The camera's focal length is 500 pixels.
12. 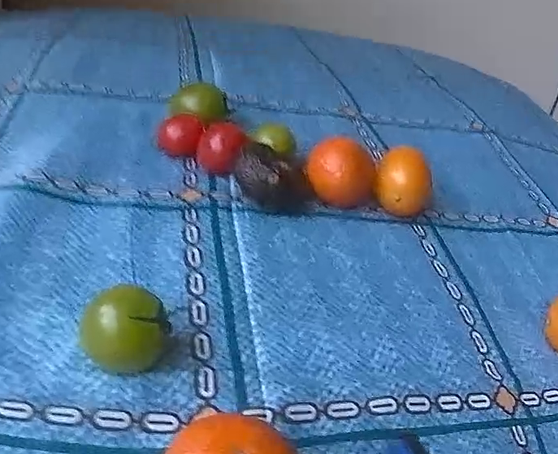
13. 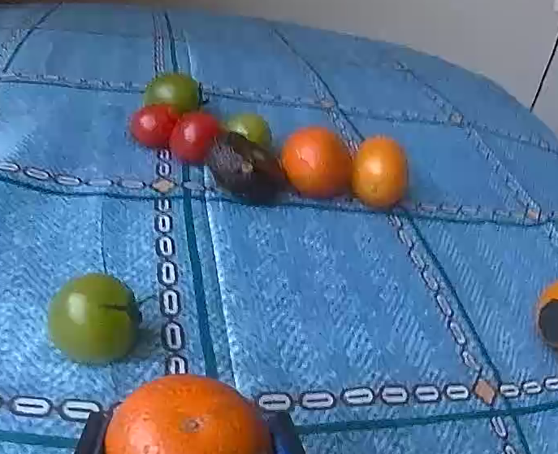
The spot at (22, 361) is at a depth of 14.3 cm.
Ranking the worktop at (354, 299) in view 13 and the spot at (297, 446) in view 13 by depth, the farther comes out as the worktop at (354, 299) in view 13.
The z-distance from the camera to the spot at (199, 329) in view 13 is 17.6 cm.
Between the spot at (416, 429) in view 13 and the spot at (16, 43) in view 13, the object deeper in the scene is the spot at (16, 43) in view 13.
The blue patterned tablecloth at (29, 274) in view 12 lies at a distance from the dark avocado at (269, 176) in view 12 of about 11.9 cm.
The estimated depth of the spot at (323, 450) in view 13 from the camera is 14.8 cm.
